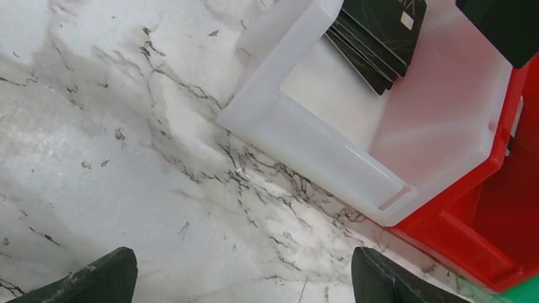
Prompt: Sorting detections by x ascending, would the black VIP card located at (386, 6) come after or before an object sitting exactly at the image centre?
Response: after

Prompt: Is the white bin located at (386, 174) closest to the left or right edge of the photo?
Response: right

